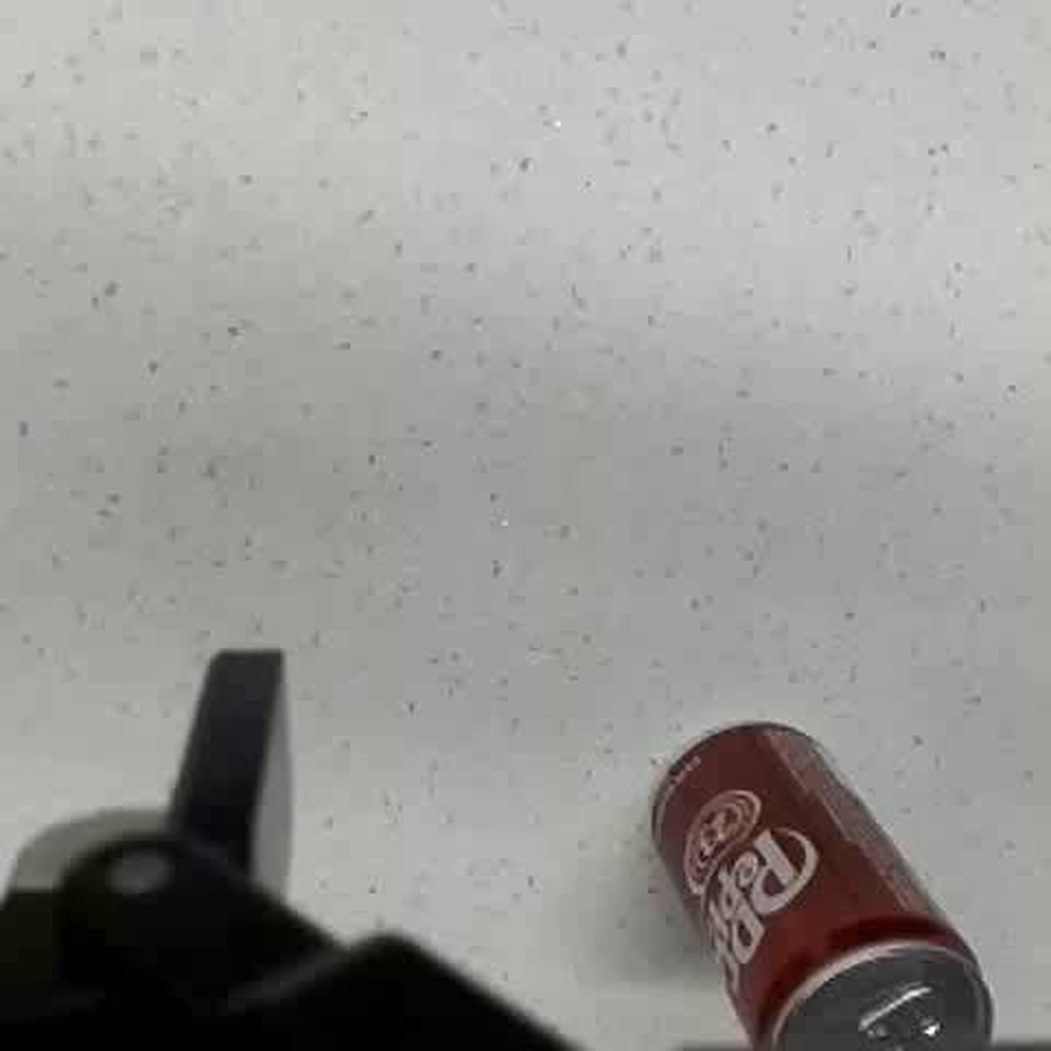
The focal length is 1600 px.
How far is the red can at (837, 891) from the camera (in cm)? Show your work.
Actual size ≈ 5.2 cm
Edges: (715, 952), (904, 859)
Size in pixels = √((904 - 715)² + (952 - 859)²) = 211 px
Depth = focal length · actual size / size in pixels = 1600 · 5.2 / 211 = 39.4 cm
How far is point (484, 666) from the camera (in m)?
0.44
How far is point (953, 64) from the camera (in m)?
0.40
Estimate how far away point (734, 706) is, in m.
0.46
